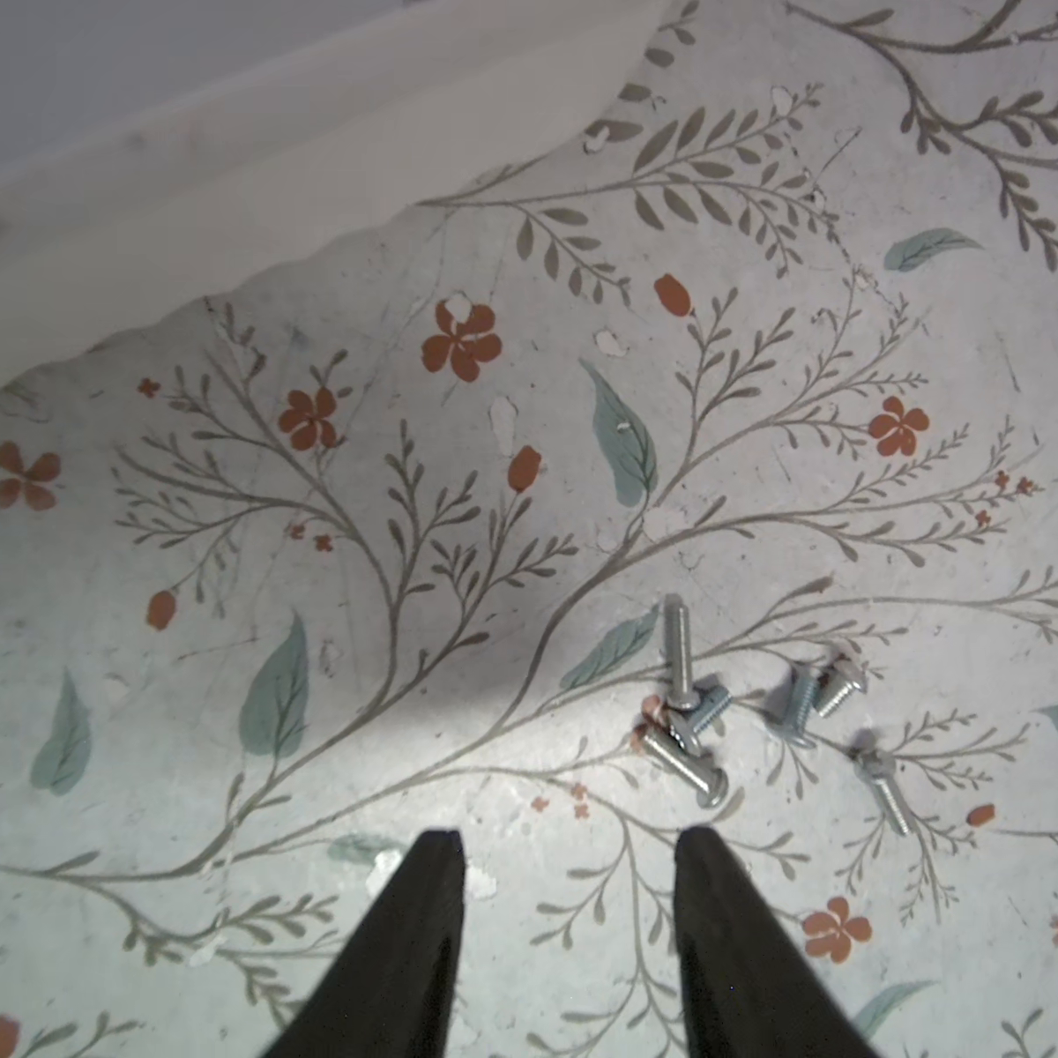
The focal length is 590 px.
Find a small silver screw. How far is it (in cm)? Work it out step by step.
Location: (693, 769)
Endpoints: (641, 724), (723, 799)
Span in pixels = √((723 − 641)² + (799 − 724)²) = 111 px
True span ≈ 2.5 cm
Depth = focal length × true span / span in pixels = 590 × 2.5 / 111 = 13.3 cm
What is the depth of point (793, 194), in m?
0.132
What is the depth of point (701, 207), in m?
0.130
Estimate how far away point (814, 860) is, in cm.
15.0
